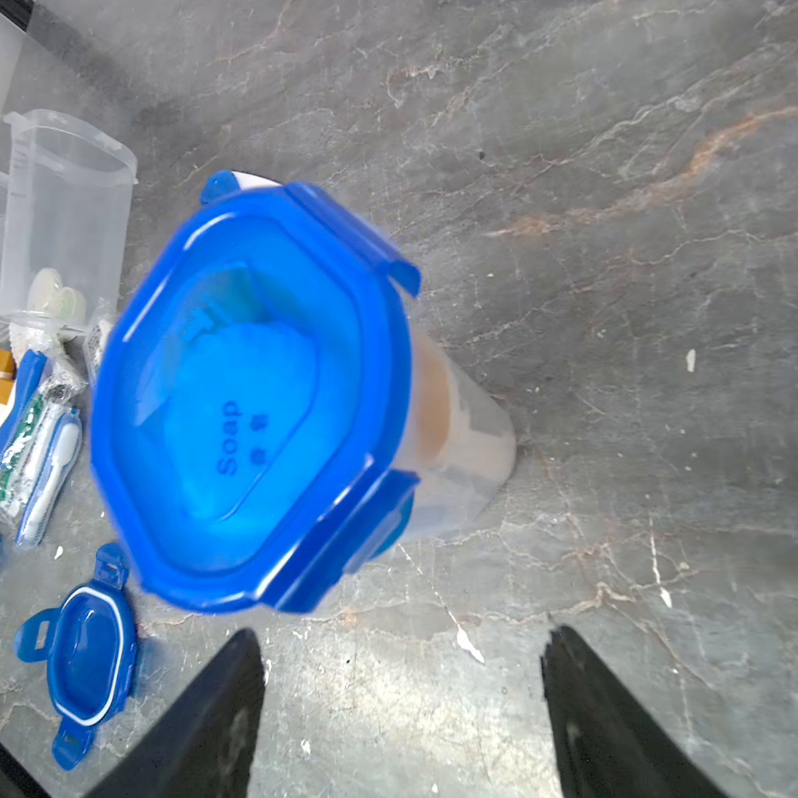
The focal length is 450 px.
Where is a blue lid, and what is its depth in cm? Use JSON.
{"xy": [253, 384], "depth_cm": 9.1}
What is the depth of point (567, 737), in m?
0.083
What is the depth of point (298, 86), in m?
0.325
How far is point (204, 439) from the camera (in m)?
0.094
